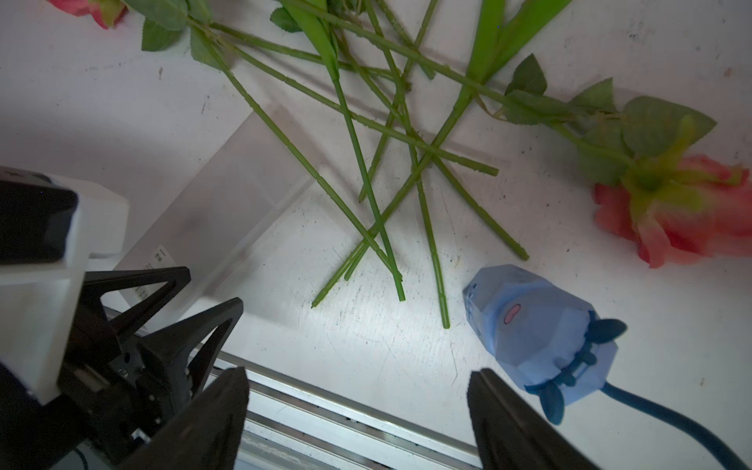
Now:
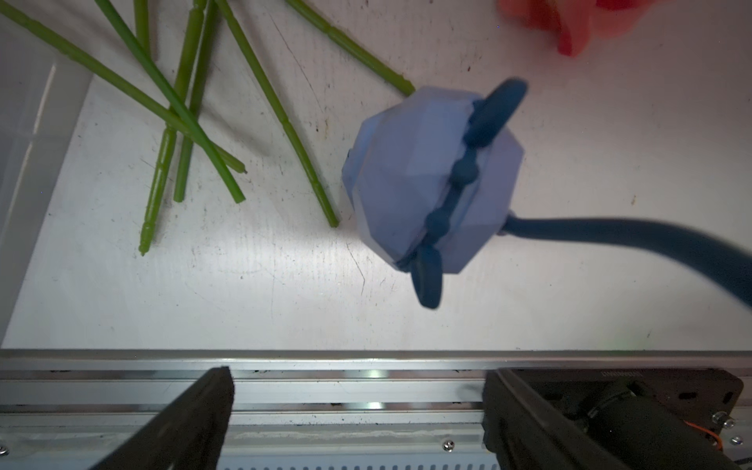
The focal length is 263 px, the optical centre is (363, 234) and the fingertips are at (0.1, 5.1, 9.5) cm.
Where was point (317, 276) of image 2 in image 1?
[421, 360]
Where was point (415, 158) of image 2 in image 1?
[555, 337]
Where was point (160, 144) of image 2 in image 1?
[352, 245]
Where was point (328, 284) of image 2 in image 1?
[428, 369]
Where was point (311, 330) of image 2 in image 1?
[404, 401]
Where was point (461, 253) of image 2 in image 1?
[573, 395]
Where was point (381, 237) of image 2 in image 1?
[521, 369]
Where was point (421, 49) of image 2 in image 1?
[535, 230]
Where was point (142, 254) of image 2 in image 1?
[311, 307]
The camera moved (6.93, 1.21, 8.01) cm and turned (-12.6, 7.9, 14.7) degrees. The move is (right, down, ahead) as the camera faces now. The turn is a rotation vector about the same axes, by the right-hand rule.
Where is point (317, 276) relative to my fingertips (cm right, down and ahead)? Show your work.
Same point in image 1: (421, 360)
Lens distortion: small
Corrected for the turn = (421, 360) rotated by (12.6, -7.9, -14.7) degrees = (402, 281)
Shift in x = 402 - 317 = 85 px
Pixels from centre = 402 - 363 = 39 px
Depth = (focal length * move right - pixels from centre * move ahead) / shift = (263 * 6.93 - 39 * 8.01) / 85 = (1822.59 - 312.39) / 85 = 1510.2 / 85 = 17.8 cm
Right of the camera ~ -3.1 cm
Down from the camera ~ 2.6 cm
From the fingertips = (right, down, depth) - fingertips = (-3.1, 2.6, 17.8) - (0.1, 5.1, 9.5) = (-3.2, -2.5, 8.3) cm
Would the fingertips close on that exact spot? no
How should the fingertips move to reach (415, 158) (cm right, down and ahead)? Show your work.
Same point in image 1: (555, 337)
Lens distortion: small
Corrected for the turn = (555, 337) rotated by (12.6, -7.9, -14.7) degrees = (509, 229)
Shift in x = 509 - 415 = 94 px
Pixels from centre = 509 - 363 = 146 px
Depth = (focal length * move right - pixels from centre * move ahead) / shift = (263 * 6.93 - 146 * 8.01) / 94 = (1822.59 - 1169.46) / 94 = 653.13 / 94 = 6.9 cm
Right of the camera = (x - centre x) * depth / focal length = (415 - 363) * 6.9 / 263 = 1.4 cm
Down from the camera = (y - centre y) * depth / focal length = (158 - 234) * 6.9 / 263 = -2.0 cm
From the fingertips = (right, down, depth) - fingertips = (1.4, -2.0, 6.9) - (0.1, 5.1, 9.5) = (1.3, -7.1, -2.6) cm
Would the fingertips close on that exact spot? no
